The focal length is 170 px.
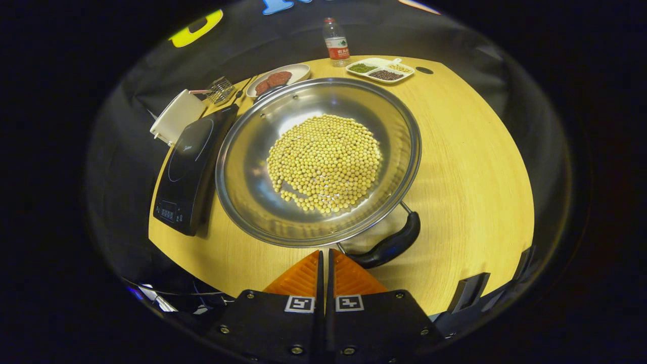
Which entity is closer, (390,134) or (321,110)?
(390,134)

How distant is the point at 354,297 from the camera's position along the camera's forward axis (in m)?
0.07

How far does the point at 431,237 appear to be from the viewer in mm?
163

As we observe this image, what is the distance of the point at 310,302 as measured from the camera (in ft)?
0.20

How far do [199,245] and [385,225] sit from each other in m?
0.36

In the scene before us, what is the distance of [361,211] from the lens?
181 millimetres

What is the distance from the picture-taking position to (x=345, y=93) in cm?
21.6

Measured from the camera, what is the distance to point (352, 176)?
0.20 m

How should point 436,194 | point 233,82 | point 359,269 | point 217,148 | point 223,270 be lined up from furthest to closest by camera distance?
point 233,82 > point 217,148 > point 223,270 > point 436,194 > point 359,269

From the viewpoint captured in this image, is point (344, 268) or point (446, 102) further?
point (446, 102)

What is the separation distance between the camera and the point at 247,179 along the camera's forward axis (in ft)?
0.71

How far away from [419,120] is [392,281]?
29.4 centimetres

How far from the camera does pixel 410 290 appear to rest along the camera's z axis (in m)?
0.14

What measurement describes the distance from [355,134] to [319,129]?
60mm

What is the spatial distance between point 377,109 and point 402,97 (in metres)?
0.14

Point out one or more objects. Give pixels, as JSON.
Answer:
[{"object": "wooden table", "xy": [470, 167]}]

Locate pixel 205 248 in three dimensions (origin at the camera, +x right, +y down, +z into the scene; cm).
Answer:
(-23.9, 14.3, 23.6)

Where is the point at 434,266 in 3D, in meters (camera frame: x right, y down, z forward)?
(0.141, 0.117, 0.146)
